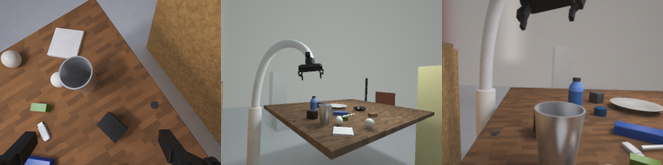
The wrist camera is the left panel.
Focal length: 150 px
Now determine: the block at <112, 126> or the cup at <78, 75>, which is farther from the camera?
It would be the cup.

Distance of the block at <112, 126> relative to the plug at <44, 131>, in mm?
I'd say 190 millimeters.

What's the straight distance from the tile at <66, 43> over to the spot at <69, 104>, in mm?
Estimated: 183 millimeters.

